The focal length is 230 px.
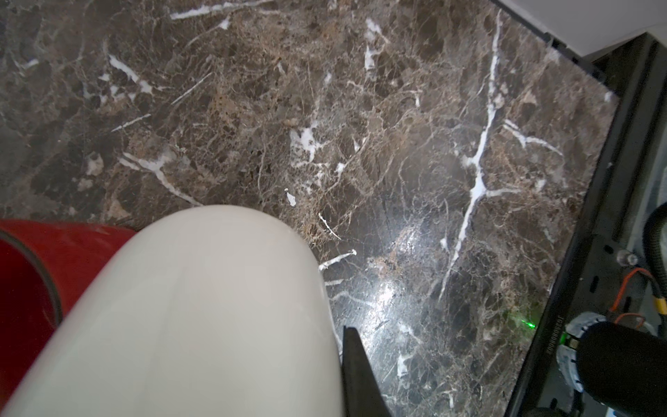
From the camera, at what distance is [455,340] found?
8.10 inches

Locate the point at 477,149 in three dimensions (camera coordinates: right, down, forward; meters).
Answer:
(0.138, -0.051, 0.218)

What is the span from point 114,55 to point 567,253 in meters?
0.428

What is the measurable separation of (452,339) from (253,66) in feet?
0.911

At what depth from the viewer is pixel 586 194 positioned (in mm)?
234

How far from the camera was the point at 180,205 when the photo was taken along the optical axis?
0.181m

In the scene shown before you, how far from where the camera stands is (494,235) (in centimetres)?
21.6

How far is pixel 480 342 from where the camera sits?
0.209 meters

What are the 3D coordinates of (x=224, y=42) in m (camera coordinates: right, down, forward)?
(-0.087, -0.128, 0.192)

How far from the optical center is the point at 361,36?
20.8 cm

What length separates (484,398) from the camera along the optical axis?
20.7 centimetres

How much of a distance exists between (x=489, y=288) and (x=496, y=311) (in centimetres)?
2.1

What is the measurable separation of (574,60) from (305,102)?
28.1cm

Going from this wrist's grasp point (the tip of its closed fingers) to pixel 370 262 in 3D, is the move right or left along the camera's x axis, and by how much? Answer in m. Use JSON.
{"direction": "right", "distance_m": 0.034}

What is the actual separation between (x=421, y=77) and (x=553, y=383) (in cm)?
28.1

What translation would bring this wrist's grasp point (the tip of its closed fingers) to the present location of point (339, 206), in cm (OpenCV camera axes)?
(0.8, -5.2, 10.2)

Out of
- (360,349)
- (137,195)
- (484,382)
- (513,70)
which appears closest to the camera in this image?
(360,349)

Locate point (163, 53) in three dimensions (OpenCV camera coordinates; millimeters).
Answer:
(-133, -115, 185)

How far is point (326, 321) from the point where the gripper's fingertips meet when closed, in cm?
2.1

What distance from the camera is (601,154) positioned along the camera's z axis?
9.41 inches

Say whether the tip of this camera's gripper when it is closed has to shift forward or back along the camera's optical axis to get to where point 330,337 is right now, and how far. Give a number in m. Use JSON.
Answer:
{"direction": "back", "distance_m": 0.018}

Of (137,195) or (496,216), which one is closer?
(137,195)

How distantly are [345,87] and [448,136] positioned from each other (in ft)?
0.337

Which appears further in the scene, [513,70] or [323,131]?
[513,70]

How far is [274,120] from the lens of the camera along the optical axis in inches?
7.63

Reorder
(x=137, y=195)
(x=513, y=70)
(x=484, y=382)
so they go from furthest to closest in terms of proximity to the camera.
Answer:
(x=513, y=70) → (x=484, y=382) → (x=137, y=195)
